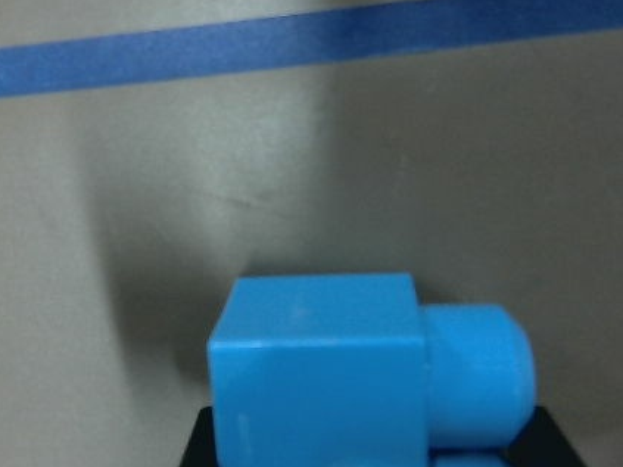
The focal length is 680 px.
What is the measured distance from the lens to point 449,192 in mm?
141

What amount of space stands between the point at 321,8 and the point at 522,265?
2.66 inches

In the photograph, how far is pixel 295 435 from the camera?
0.124m

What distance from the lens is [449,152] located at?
138mm

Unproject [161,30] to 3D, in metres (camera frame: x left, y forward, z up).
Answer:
(0.030, 0.135, 0.041)

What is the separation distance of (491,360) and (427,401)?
1.4cm

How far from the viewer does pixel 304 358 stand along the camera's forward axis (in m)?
0.121

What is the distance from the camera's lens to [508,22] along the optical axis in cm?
12.9

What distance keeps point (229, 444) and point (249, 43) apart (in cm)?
7.6

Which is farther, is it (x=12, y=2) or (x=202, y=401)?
(x=202, y=401)

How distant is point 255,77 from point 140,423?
0.281 feet

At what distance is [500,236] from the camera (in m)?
0.143

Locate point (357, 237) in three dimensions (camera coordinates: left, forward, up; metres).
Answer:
(-0.010, 0.145, -0.001)

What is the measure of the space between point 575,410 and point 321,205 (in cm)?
7.3

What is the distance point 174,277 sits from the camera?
152 millimetres

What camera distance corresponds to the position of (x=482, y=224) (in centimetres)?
14.2

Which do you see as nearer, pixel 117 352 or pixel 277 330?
pixel 277 330

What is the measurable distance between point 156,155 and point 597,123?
0.295ft

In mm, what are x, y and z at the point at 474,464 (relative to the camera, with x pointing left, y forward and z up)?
(-31, 134, -44)

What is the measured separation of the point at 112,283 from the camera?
0.153 m
